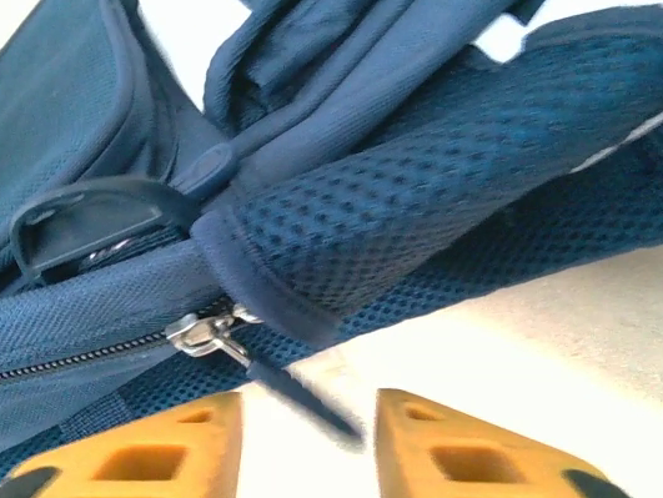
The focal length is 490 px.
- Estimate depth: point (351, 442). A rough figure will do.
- Roughly 19 cm.
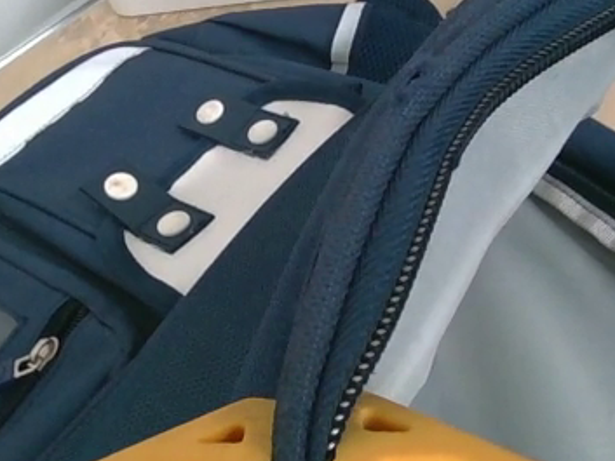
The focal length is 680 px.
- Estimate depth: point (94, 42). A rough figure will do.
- Roughly 48 cm.
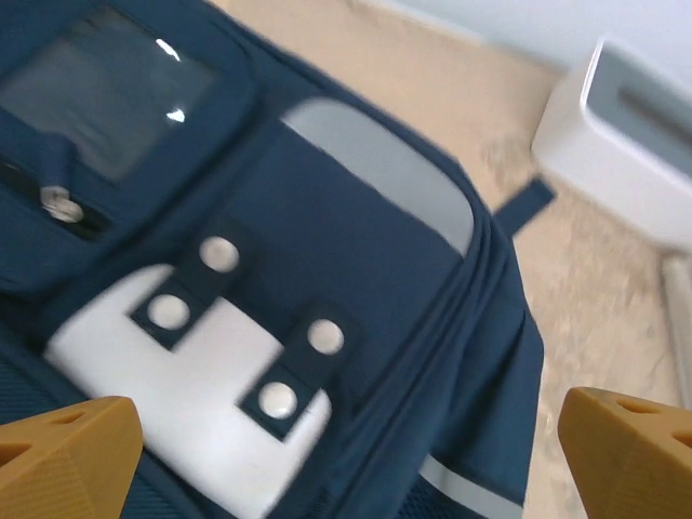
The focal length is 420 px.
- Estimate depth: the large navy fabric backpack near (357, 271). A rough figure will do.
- Roughly 20 cm.
